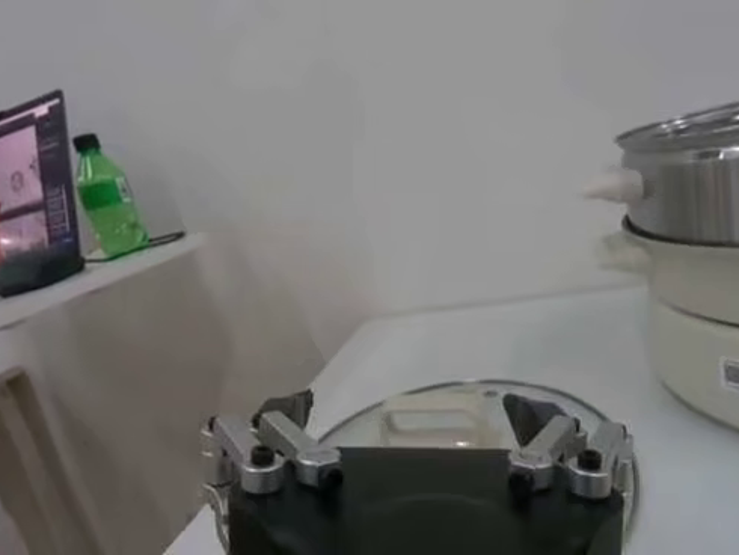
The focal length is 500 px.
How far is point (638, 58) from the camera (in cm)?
60.8
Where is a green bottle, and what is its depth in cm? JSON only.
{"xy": [106, 196], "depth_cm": 67.0}
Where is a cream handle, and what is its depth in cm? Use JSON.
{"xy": [441, 420], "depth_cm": 39.3}
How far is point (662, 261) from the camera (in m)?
0.372
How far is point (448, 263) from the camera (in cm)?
77.1
